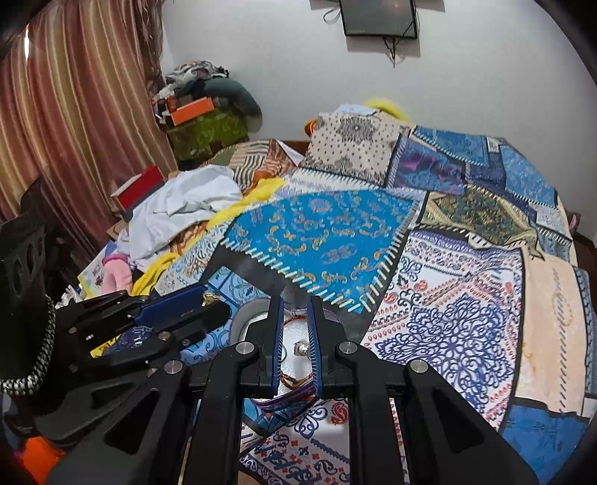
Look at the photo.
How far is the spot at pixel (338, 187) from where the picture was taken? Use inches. 19.6in
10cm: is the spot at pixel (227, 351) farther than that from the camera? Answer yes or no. No
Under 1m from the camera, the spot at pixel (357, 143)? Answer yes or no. Yes
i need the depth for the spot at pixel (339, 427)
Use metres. 0.120m
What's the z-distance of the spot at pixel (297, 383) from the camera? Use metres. 0.159m
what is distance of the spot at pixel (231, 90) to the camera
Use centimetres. 123.2cm
